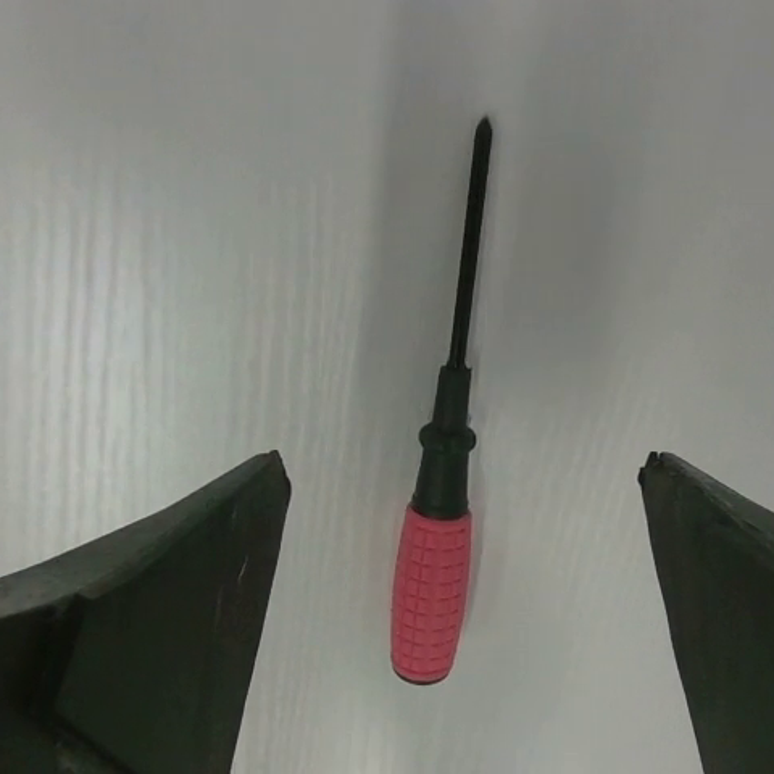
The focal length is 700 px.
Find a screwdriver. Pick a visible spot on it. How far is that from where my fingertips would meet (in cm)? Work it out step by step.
Where the fingertips would meet: at (463, 468), depth ≈ 15.0 cm
Screwdriver: at (437, 524), depth ≈ 20.4 cm
Forward = object depth - fingertip depth = 20.4 - 15.0 = 5.4 cm
Right of the fingertips ≈ -0.8 cm
Down from the fingertips ≈ 2.3 cm
Total distance = √(forward² + right² + down²) = √(5.4² + (-0.8)² + 2.3²) = 5.9 cm
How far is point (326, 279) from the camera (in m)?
0.193
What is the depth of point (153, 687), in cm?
8.6
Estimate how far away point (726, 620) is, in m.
0.101
